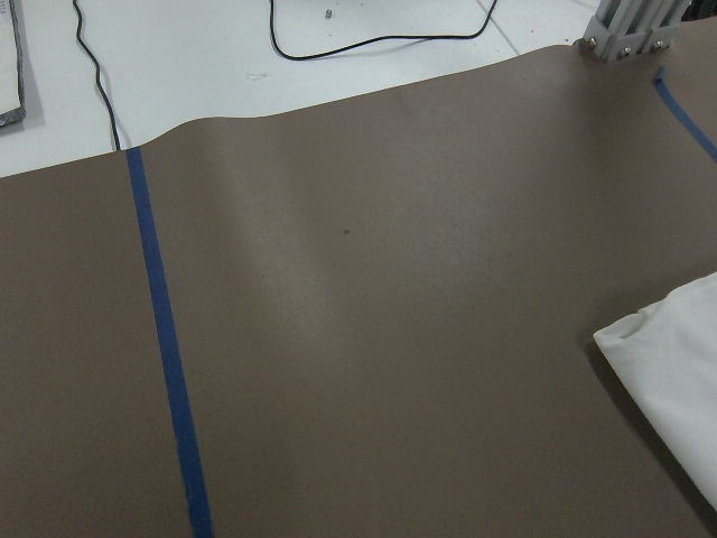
How much more remote from the camera is point 343,214 than point 285,444, in centimetres? Tell me briefly.
Point 343,214 is farther by 7.5cm.
Camera-to-point 75,349 range, in centimetres? Tell me briefly.
It's 29.2cm away.
What distance is point 660,388 from the camera at, in centimetres? Tell me briefly.
I'd say 28.7cm.
Is it point 618,20 or point 98,98 that's closer to the camera? Tell me briefly.
Should be point 618,20.
Has point 232,451 got more than 60cm of space between it and the camera? Reply YES or NO.
NO.
distance point 75,349 and point 343,214
[centimetres] Tell me briefly.
My estimate is 17.7cm.
How distant is point 285,444 from point 98,98, in centimetres? Tell me briefly.
roughly 45.1cm
